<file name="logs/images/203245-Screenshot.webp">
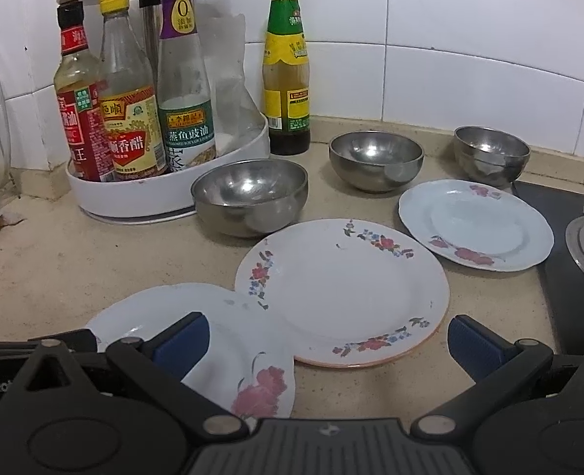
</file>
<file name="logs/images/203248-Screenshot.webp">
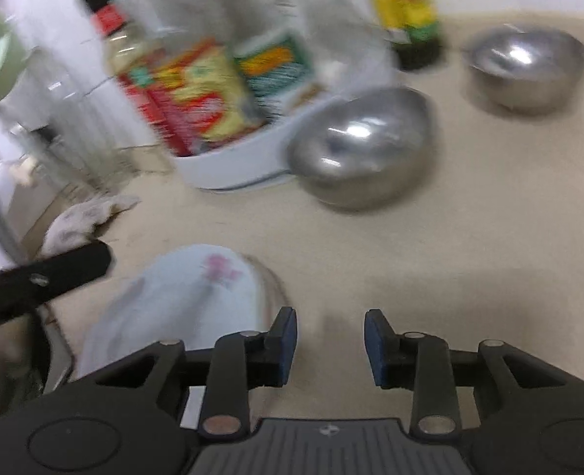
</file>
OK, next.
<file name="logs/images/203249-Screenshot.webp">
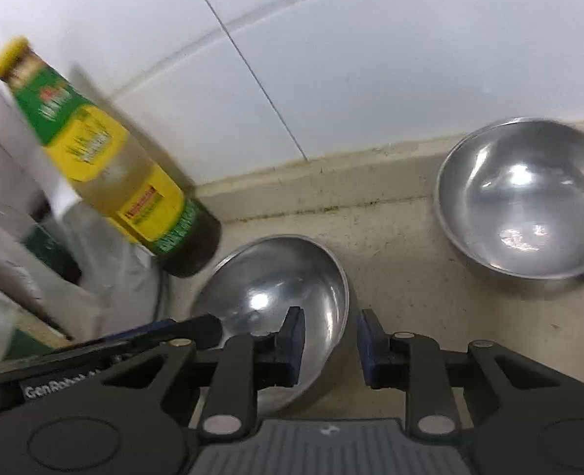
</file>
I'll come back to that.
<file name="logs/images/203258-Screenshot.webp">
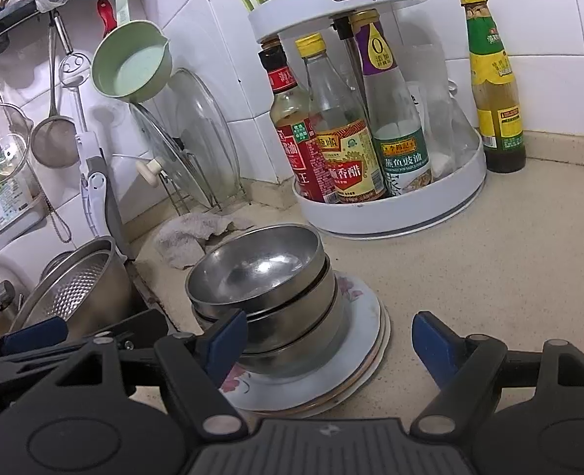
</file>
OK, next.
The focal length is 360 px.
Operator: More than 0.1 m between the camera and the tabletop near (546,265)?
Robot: Yep
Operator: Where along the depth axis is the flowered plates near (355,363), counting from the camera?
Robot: Depth: 0.269 m.
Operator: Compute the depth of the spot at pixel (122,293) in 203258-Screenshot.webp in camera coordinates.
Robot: The camera is 0.488 m from the spot at pixel (122,293) in 203258-Screenshot.webp.
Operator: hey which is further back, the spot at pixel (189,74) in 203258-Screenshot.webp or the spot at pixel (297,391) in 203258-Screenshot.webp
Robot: It would be the spot at pixel (189,74) in 203258-Screenshot.webp.
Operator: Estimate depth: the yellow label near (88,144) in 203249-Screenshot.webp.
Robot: Close to 0.238 m.
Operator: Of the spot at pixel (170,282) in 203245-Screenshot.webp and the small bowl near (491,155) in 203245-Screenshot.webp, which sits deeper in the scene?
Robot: The small bowl near (491,155) in 203245-Screenshot.webp is further away.
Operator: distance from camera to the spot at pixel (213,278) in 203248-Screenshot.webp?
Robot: Maybe 0.210 m.
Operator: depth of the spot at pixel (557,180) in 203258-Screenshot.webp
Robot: Around 0.403 m.
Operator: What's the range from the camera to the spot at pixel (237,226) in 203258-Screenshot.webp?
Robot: Somewhere near 0.628 m.
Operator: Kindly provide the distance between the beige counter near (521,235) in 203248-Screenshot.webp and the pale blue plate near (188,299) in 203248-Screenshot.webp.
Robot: Best guess: 0.205 m.
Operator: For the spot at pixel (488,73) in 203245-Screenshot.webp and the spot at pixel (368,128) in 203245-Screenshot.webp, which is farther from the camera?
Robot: The spot at pixel (368,128) in 203245-Screenshot.webp is more distant.
